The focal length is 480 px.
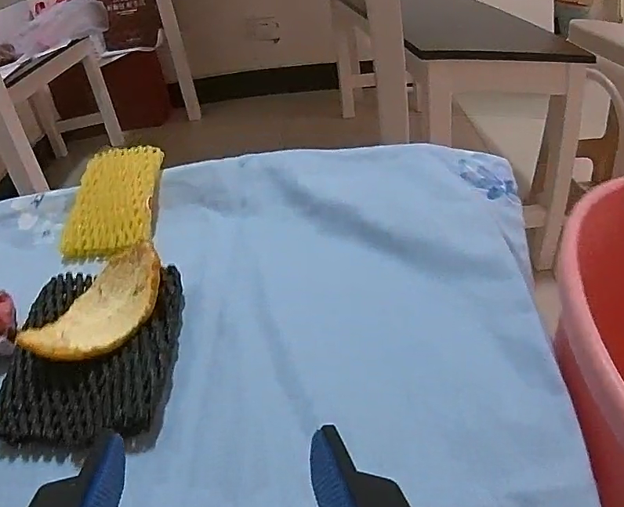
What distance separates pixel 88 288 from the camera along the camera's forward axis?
0.226 meters

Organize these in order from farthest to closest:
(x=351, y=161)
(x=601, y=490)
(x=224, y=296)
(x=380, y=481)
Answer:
(x=351, y=161)
(x=224, y=296)
(x=601, y=490)
(x=380, y=481)

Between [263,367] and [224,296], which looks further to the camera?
[224,296]

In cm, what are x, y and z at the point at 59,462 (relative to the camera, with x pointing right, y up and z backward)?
(-10.2, -8.5, -16.5)

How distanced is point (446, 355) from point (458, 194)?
4.13 inches

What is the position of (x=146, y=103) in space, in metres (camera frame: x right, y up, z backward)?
(-0.602, 0.586, -1.705)

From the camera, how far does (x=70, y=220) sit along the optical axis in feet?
0.916

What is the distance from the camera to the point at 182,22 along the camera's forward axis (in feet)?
5.453

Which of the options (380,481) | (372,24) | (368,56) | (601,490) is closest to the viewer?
(380,481)

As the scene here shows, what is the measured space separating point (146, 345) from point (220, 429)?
51 millimetres

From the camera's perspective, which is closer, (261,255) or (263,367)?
(263,367)

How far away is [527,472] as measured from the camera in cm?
14.2

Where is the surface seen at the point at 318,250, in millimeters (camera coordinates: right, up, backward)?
(4, 2, -252)

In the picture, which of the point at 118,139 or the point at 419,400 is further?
the point at 118,139

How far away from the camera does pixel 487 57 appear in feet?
2.153

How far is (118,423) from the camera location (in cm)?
16.6

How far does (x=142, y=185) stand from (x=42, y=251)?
3.25 inches

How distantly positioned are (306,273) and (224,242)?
55 millimetres

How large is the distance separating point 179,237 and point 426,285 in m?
0.143

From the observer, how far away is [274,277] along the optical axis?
0.792 feet

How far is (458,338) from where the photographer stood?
195mm

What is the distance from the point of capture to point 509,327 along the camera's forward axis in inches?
7.54

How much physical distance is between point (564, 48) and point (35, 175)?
3.055 ft
